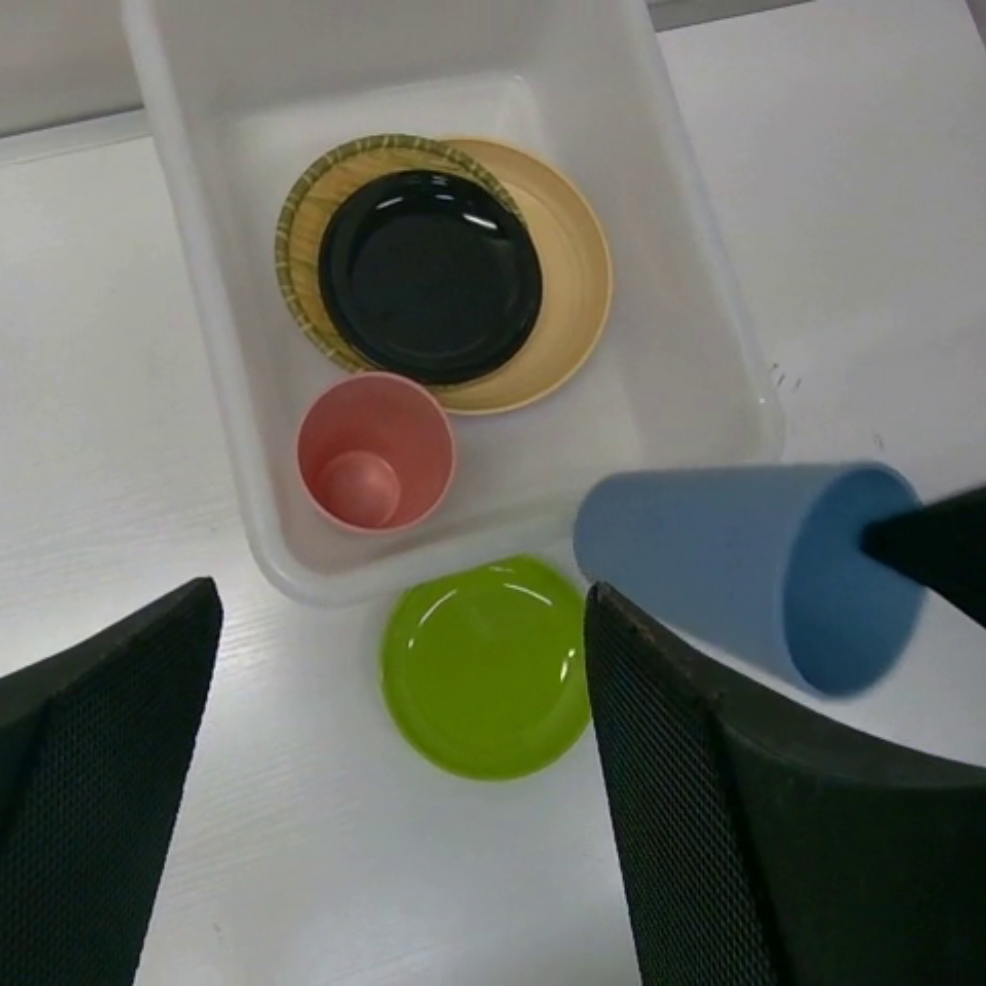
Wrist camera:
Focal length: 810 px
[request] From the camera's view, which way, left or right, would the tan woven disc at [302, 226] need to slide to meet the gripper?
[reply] right
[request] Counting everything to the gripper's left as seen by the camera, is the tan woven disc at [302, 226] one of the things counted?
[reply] yes
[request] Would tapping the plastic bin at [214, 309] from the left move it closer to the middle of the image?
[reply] yes
